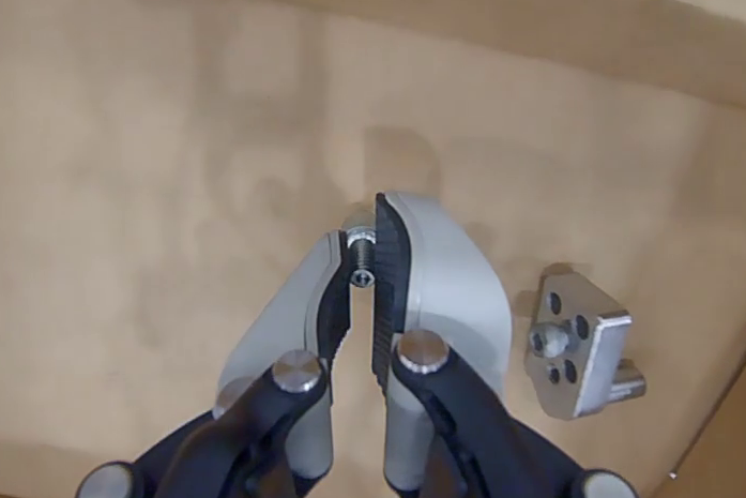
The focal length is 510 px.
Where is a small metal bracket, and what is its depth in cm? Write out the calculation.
Position in the image: (575, 342)
Edge pixels: (563, 270), (593, 412)
Apparent size = sqrt((593 - 563)**2 + (412 - 270)**2) = 145 px
Actual size ~ 4.0 cm
Distance = focal length * actual size / apparent size = 510 * 4.0 / 145 = 14.1 cm
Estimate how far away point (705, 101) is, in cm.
13.0
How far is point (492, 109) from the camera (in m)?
0.131
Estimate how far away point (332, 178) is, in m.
0.139
